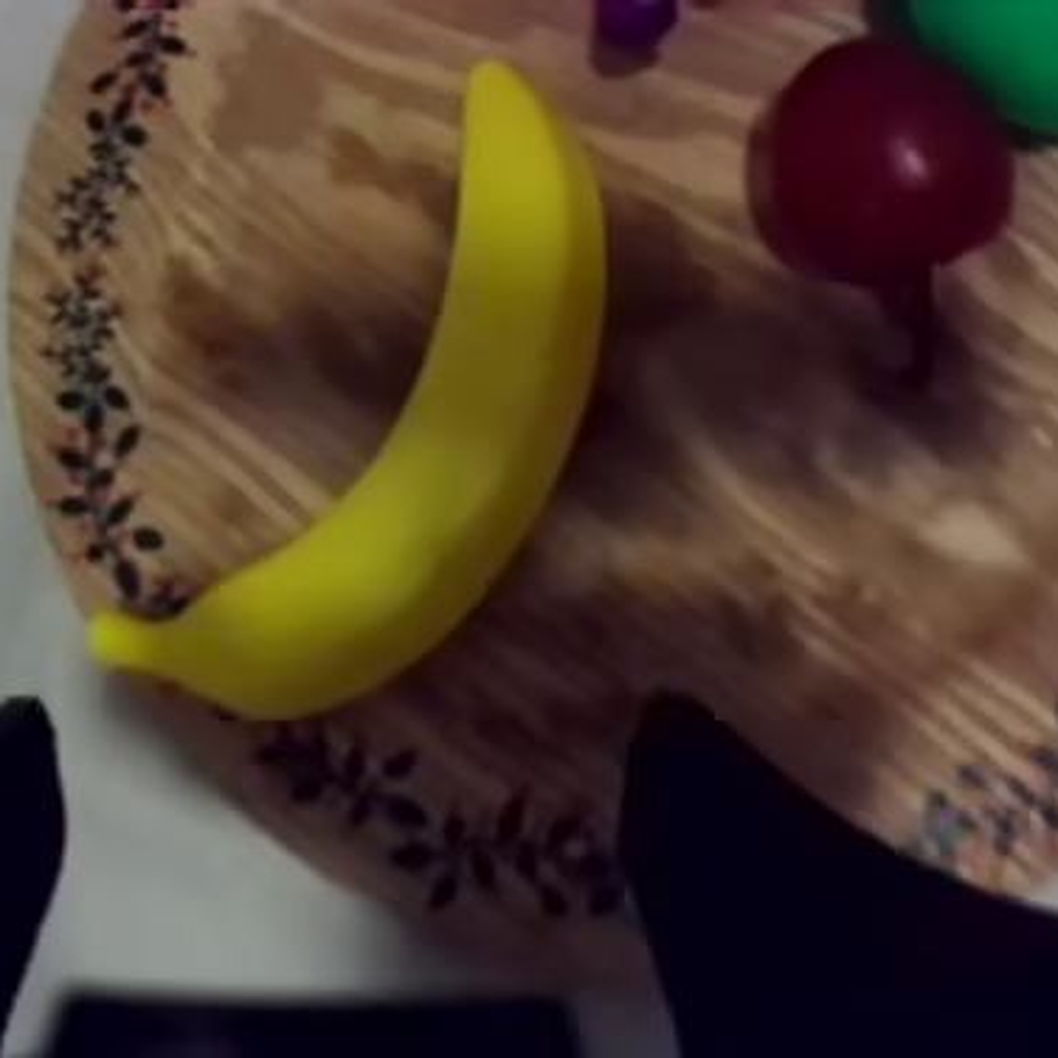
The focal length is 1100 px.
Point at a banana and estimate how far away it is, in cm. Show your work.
Pixel: (310, 626)
Endpoints: (221, 704), (590, 172)
Size in the image = sqrt((590 - 221)^2 + (704 - 172)^2) = 647 px
True size ≈ 12.6 cm
Distance from the camera = focal length * true size / size in the image = 1100 * 12.6 / 647 = 21.4 cm
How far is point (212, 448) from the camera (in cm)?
23.8
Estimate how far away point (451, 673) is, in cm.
22.3
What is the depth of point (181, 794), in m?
0.246
